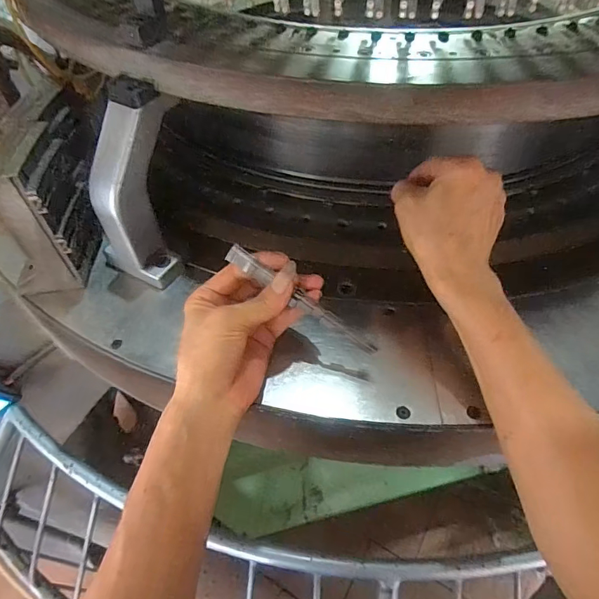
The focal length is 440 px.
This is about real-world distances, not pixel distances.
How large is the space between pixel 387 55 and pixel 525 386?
25.6cm

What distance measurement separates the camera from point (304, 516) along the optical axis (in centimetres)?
116.6

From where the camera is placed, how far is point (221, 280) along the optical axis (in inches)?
13.86

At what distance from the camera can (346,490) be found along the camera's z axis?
1211mm

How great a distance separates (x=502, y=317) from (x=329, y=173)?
27.5 cm

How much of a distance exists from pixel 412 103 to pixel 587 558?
12.33 inches

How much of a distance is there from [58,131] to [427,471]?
1136 millimetres

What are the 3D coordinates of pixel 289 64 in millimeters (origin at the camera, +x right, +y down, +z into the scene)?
(-7, -166, 310)

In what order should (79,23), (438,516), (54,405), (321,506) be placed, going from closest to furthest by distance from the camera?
(79,23), (54,405), (321,506), (438,516)

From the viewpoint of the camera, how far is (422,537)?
4.458 ft

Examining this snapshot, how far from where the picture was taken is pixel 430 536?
135.4cm

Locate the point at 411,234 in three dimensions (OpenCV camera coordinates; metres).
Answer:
(0.089, -0.052, 0.350)

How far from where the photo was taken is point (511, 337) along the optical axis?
305 mm

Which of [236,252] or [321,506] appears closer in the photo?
[236,252]

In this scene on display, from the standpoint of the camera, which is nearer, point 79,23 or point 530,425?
point 530,425

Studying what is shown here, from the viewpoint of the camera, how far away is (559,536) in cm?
28.2

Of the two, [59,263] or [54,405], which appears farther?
[54,405]

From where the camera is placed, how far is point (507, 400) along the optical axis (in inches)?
12.02

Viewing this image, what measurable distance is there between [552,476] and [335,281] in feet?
0.781

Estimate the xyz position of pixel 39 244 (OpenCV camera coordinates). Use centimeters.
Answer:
(-23.0, -4.8, 38.7)

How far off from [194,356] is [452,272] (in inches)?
7.91

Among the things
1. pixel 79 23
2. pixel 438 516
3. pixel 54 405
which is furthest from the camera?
pixel 438 516

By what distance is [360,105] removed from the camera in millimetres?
312
